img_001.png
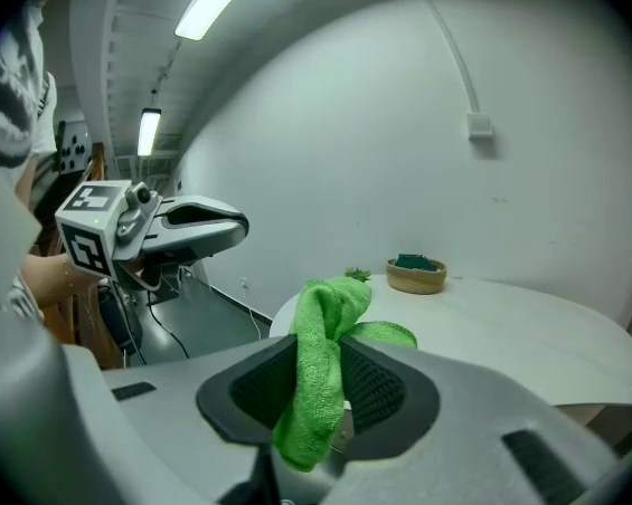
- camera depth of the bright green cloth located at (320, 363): 8.8 centimeters
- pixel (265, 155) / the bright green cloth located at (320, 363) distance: 122.5 centimeters
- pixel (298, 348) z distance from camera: 9.6 centimeters
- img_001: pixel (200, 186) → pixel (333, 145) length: 189.8 centimeters
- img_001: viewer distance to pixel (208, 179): 163.3 centimeters
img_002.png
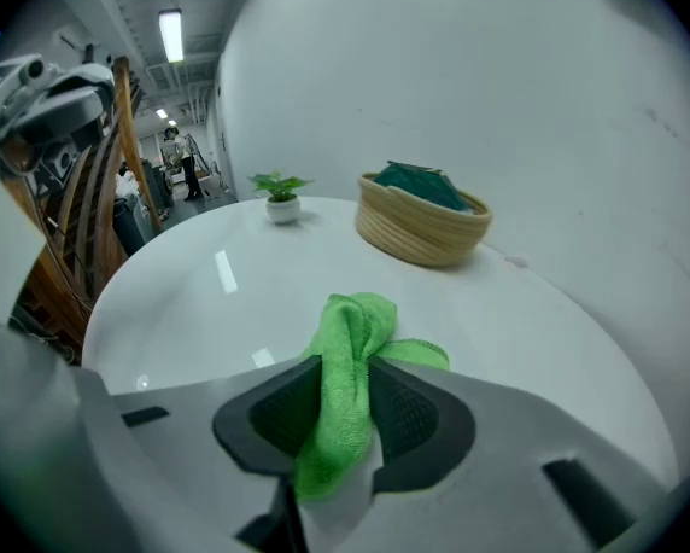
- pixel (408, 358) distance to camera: 11.7 centimeters
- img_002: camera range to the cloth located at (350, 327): 11.6 centimeters
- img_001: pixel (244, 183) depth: 123.2 centimeters
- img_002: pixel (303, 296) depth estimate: 19.1 centimeters
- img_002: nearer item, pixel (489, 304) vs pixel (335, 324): pixel (335, 324)
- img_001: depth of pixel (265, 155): 102.0 centimeters
